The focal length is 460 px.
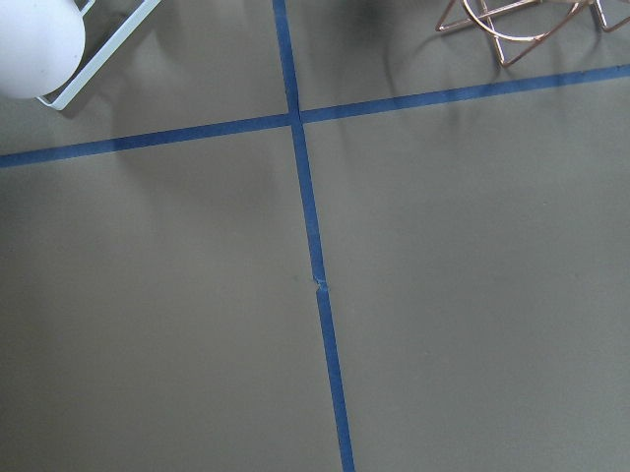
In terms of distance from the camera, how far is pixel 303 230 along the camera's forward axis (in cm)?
36.9

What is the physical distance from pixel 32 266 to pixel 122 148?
119mm

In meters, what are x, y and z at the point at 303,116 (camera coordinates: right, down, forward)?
(-0.009, -0.098, 0.366)

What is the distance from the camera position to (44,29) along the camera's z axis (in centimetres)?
24.8

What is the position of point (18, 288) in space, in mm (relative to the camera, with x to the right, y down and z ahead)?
(-238, 40, 366)

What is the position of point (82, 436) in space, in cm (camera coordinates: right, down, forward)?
(-19.0, 16.1, 37.1)

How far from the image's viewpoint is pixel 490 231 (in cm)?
37.2

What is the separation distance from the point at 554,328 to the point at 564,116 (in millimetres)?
173

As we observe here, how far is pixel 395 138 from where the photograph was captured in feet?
1.206

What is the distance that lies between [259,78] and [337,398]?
0.874 ft

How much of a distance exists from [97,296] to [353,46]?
11.26 inches

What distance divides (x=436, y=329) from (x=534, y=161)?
0.517 ft

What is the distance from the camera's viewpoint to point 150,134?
1.193 feet

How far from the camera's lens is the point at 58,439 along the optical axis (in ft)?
1.218

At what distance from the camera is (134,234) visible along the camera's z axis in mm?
366

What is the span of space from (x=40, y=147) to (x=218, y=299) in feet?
0.608

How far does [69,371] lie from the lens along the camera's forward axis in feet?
1.212

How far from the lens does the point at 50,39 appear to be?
25.4cm
